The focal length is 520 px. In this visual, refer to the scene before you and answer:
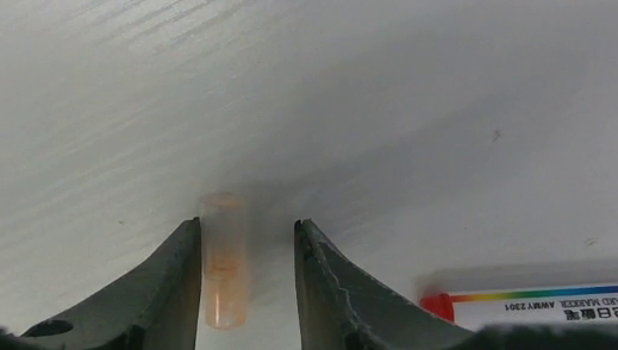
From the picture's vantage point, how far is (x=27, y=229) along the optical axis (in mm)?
147

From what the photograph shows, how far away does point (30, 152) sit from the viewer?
142 millimetres

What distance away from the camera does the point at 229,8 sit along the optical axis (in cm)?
13.6

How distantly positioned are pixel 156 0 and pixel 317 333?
0.095m

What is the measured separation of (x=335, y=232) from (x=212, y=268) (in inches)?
1.49

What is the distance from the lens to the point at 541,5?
0.141m

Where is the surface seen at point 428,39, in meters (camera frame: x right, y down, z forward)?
(0.031, -0.036, 0.141)

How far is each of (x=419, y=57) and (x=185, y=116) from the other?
0.217ft

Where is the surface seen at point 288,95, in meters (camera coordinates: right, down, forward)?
(-0.006, -0.022, 0.142)

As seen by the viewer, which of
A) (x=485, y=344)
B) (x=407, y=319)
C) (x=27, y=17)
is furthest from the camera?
(x=27, y=17)

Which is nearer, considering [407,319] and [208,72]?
[407,319]

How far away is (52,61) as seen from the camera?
136mm

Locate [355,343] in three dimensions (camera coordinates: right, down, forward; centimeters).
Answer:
(0.6, 2.1, 6.6)

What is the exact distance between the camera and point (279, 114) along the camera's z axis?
5.65 inches

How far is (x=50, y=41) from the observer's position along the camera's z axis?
135 mm

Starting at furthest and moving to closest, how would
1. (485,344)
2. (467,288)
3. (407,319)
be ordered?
(467,288) → (407,319) → (485,344)

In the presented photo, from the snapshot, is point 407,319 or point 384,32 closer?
point 407,319

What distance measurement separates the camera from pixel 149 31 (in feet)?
0.446

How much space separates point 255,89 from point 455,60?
0.054m

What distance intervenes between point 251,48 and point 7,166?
0.080 m

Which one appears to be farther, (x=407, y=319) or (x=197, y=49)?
(x=197, y=49)

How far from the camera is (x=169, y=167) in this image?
145 millimetres

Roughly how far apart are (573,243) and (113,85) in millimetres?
139
